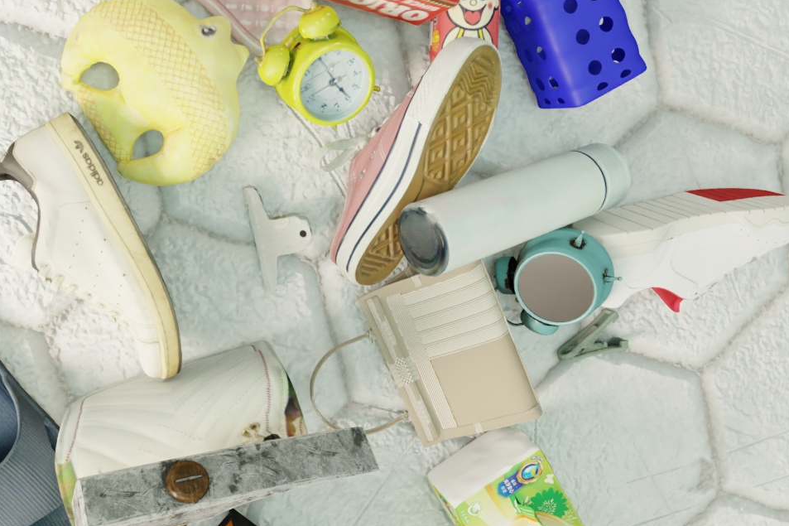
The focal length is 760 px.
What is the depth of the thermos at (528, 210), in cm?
68.4
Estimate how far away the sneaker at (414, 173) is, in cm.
68.0
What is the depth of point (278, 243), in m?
0.674
